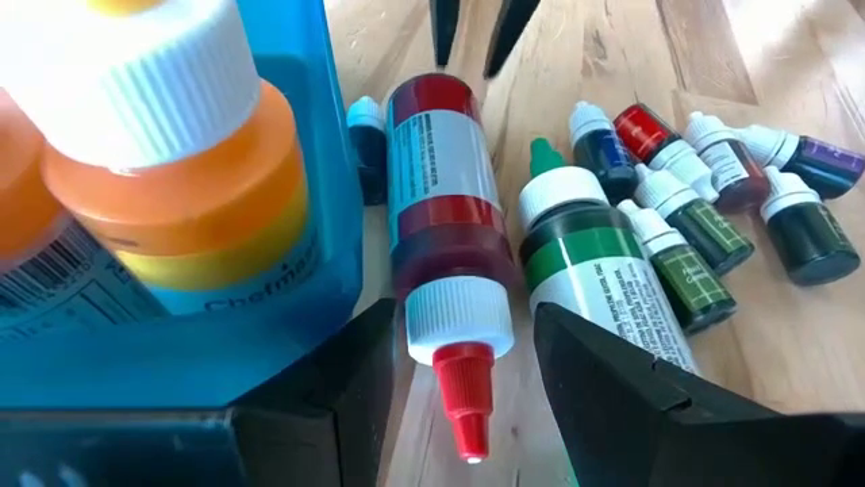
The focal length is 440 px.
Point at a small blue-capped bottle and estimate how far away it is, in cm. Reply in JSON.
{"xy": [366, 141], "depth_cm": 16.2}
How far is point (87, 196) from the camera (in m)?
0.067
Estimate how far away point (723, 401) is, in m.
0.062
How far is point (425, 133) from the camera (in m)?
0.142
